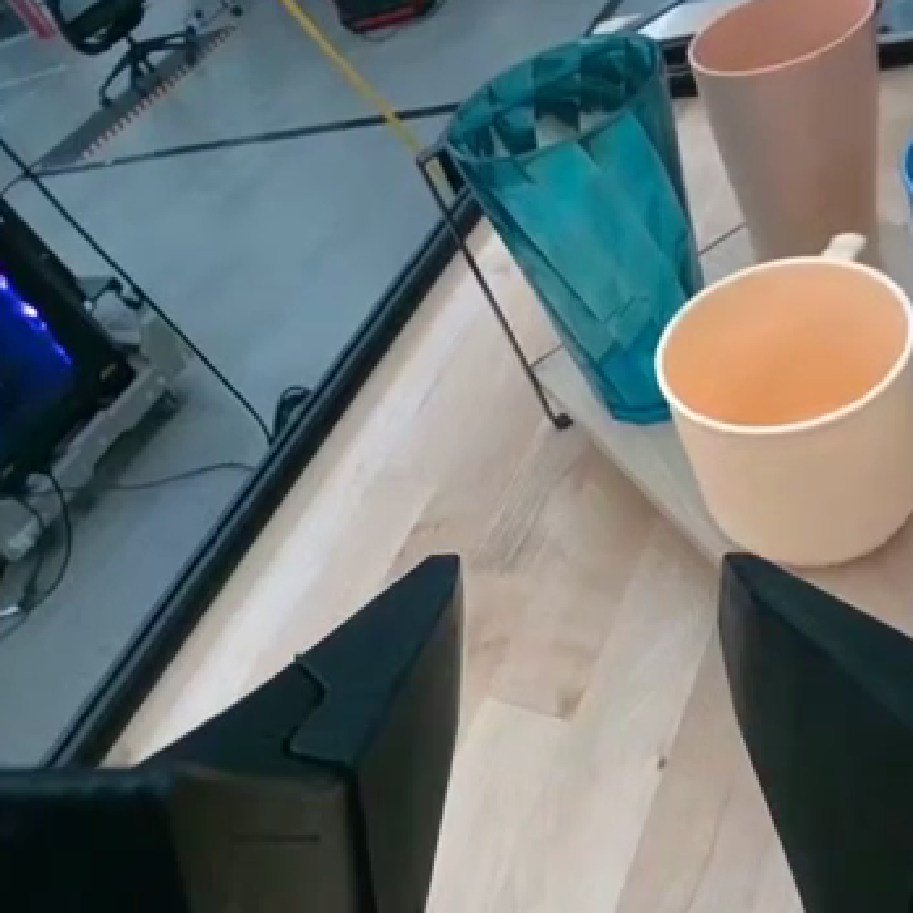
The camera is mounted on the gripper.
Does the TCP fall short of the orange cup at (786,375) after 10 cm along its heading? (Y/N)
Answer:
Y.
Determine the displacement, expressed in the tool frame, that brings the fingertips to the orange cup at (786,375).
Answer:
Right 9.4 cm; down 3.0 cm; forward 22.4 cm.
